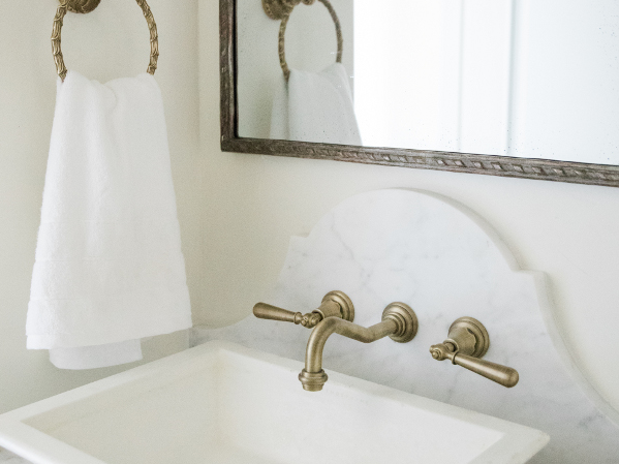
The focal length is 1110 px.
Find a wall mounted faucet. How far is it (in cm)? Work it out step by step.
Position in the image: (339, 323)
Opposite edges: (258, 317), (415, 319)
Apparent size = sqrt((415 - 258)^2 + (319 - 317)^2) = 157 px
Real size ≈ 18.9 cm
Distance = focal length * real size / apparent size = 1110 * 18.9 / 157 = 133.6 cm
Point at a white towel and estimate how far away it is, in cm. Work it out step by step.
Position in the image: (107, 227)
Opposite edges: (97, 366), (114, 81)
Apparent size = sqrt((114 - 97)^2 + (366 - 81)^2) = 286 px
Real size ≈ 34.9 cm
Distance = focal length * real size / apparent size = 1110 * 34.9 / 286 = 135.5 cm
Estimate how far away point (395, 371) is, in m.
1.39
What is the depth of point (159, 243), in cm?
140.7
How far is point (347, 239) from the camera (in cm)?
141.8
